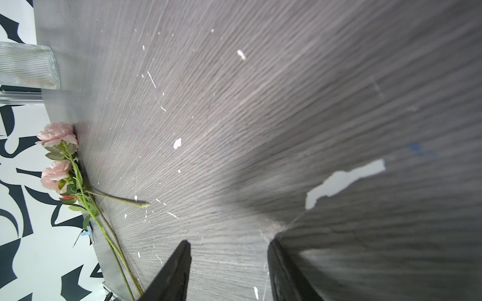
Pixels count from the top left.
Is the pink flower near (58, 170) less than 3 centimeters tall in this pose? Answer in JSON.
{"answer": false}
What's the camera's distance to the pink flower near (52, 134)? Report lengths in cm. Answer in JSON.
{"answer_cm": 36.5}
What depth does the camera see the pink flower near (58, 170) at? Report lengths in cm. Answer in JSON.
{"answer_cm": 40.3}
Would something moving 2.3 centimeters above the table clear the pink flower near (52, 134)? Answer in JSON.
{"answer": false}
